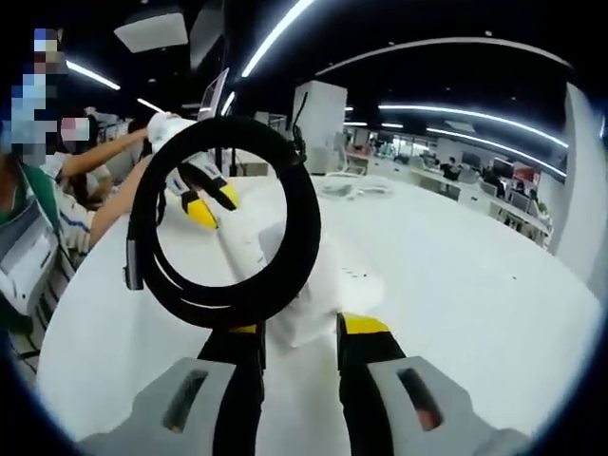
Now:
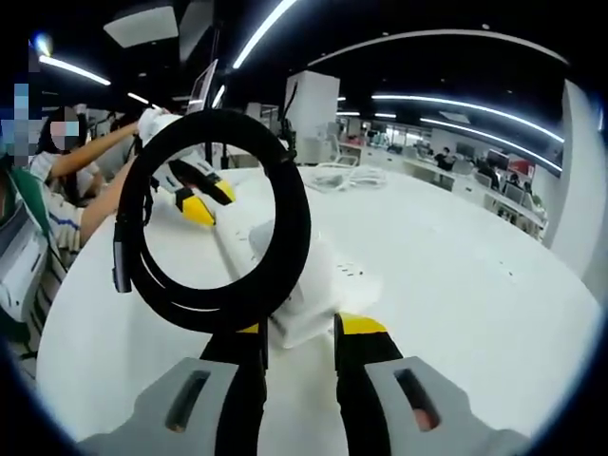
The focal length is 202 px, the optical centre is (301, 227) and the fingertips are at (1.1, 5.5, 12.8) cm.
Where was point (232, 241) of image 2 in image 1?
[237, 245]
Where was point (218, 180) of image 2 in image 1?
[223, 183]
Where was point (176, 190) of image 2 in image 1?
[182, 193]
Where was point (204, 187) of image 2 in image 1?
[211, 191]
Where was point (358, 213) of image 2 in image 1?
[366, 220]
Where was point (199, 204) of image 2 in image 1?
[203, 208]
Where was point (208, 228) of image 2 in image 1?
[213, 232]
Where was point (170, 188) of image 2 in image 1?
[176, 191]
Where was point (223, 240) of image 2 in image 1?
[228, 244]
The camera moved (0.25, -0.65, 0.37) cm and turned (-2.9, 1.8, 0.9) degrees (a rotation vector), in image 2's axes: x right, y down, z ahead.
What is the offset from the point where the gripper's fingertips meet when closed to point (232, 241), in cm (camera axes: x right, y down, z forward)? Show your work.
Match in image 1: (237, 245)
Lens distortion: small
Without the rotation = (237, 245) rotated by (2.9, -1.8, -0.9) degrees = (230, 236)
Shift in y = 236 - 241 = -5 px, too small to triangulate
Estimated depth ≈ 21.6 cm
Right of the camera ≈ -7.8 cm
Down from the camera ≈ 1.6 cm
Offset = (right, down, depth) - fingertips = (-7.8, 1.6, 21.6) - (1.1, 5.5, 12.8) = (-8.9, -3.9, 8.8) cm
Is that point where the fingertips would close? no
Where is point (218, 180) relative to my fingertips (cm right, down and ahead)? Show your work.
Match in image 1: (223, 183)
Lens distortion: small
Without the rotation = (223, 183) rotated by (2.9, -1.8, -0.9) degrees = (214, 173)
Shift in y = 173 - 180 = -7 px, too small to triangulate
Estimated depth ≈ 28.7 cm
Right of the camera ≈ -12.9 cm
Down from the camera ≈ -7.3 cm
Offset = (right, down, depth) - fingertips = (-12.9, -7.3, 28.7) - (1.1, 5.5, 12.8) = (-14.0, -12.8, 15.9) cm
Is that point where the fingertips would close? no
